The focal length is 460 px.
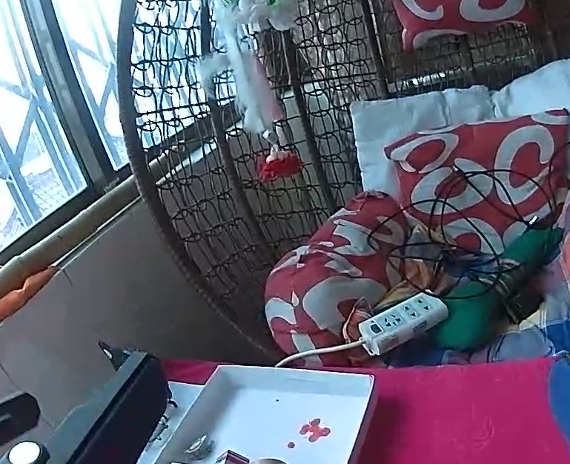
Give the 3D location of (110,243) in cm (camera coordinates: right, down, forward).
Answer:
(-31.0, 2.1, 76.2)

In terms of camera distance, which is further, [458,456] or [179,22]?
[179,22]

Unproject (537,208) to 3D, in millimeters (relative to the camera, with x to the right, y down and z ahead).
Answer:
(442, -40, 716)

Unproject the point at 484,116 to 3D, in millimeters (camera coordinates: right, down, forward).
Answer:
(400, -234, 840)

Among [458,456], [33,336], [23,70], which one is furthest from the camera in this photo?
[23,70]

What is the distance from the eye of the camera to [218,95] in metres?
0.78

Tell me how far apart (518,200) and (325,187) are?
383mm

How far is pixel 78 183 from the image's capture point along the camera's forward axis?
89.4 centimetres

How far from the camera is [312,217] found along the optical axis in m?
0.90

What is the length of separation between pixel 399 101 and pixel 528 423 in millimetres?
717

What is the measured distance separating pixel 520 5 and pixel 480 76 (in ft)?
0.72

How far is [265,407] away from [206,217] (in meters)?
0.32

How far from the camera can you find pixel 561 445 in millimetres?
352

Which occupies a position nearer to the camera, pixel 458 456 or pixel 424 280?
pixel 458 456

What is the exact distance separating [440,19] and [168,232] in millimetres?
638

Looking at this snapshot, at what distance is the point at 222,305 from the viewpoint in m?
0.69

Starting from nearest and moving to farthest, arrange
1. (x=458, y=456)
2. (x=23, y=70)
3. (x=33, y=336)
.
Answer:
1. (x=458, y=456)
2. (x=33, y=336)
3. (x=23, y=70)

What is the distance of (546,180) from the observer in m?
0.71

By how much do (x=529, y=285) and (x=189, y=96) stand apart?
63.0 centimetres

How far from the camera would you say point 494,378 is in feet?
1.53

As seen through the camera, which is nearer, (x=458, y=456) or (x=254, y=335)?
(x=458, y=456)

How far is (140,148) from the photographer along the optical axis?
0.65 m

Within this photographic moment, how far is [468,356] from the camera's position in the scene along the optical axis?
55.5cm
